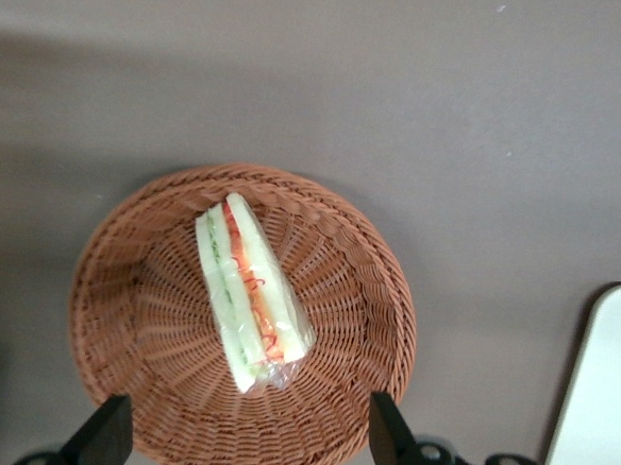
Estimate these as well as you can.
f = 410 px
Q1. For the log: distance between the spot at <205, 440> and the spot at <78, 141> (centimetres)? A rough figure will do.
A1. 30

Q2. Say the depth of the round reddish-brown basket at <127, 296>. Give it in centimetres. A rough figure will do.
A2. 38

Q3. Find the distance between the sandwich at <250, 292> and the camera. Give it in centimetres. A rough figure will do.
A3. 29

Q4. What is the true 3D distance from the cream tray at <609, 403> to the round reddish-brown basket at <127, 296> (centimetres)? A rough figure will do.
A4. 48

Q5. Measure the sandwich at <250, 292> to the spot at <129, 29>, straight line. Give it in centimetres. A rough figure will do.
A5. 25

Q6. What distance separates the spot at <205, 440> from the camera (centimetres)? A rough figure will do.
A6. 39

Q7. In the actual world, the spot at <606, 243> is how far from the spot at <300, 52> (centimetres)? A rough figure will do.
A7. 33

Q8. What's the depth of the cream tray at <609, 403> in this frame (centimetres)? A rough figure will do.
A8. 40

